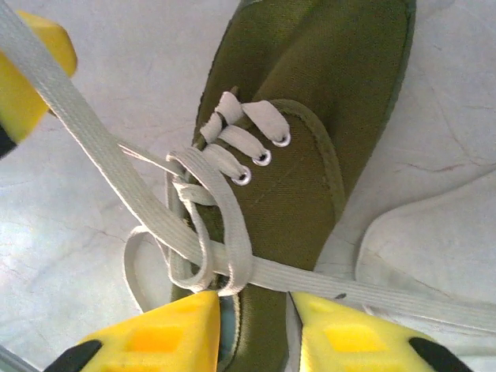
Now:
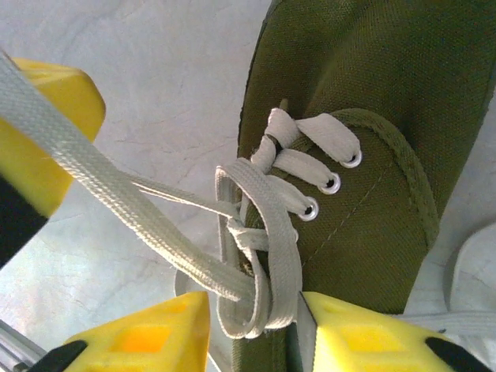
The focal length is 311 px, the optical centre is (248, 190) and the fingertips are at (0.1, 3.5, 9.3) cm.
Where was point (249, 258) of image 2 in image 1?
[188, 210]
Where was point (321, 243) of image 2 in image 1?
[249, 205]
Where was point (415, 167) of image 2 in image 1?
[330, 152]
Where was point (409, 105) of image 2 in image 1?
[331, 102]
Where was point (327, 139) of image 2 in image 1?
[264, 121]
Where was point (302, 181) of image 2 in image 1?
[239, 152]
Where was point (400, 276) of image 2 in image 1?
[312, 240]
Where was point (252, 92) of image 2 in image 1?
[213, 79]
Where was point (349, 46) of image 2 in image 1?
[293, 51]
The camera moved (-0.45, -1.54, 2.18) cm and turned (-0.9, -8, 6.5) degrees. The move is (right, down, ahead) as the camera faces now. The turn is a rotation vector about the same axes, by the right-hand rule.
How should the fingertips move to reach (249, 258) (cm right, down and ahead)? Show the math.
Match in image 1: (188, 210)
Lens distortion: small
With the camera's turn undone = (188, 210) rotated by (0.9, 8, -6.5) degrees = (234, 209)
Parallax in y = 209 - 258 = -49 px
Pixels from centre = 209 - 190 = 19 px
Depth = (focal length · move down - pixels from centre · move ahead) / parallax = (311 · (-1.54) - 19 · 2.18) / (-49) = (-478.94 - 41.42) / (-49) = -520.36 / (-49) = 10.6 cm
Right of the camera = (x - centre x) · depth / focal length = (249 - 248) · 10.6 / 311 = 0.0 cm
Down from the camera = (y - centre y) · depth / focal length = (258 - 190) · 10.6 / 311 = 2.3 cm
From the fingertips = (right, down, depth) - fingertips = (0.0, 2.3, 10.6) - (0.1, 3.5, 9.3) = (-0.1, -1.2, 1.3) cm
Between the fingers? no
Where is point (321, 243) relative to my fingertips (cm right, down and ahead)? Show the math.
Match in image 1: (249, 205)
Lens distortion: small
With the camera's turn undone = (249, 205) rotated by (0.9, 8, -6.5) degrees = (294, 198)
Parallax in y = 198 - 243 = -45 px
Pixels from centre = 198 - 190 = 8 px
Depth = (focal length · move down - pixels from centre · move ahead) / parallax = (311 · (-1.54) - 8 · 2.18) / (-45) = (-478.94 - 17.44) / (-45) = -496.38 / (-45) = 11.0 cm
Right of the camera = (x - centre x) · depth / focal length = (321 - 248) · 11.0 / 311 = 2.6 cm
Down from the camera = (y - centre y) · depth / focal length = (243 - 190) · 11.0 / 311 = 1.9 cm
From the fingertips = (right, down, depth) - fingertips = (2.6, 1.9, 11.0) - (0.1, 3.5, 9.3) = (2.5, -1.6, 1.7) cm
Between the fingers? no
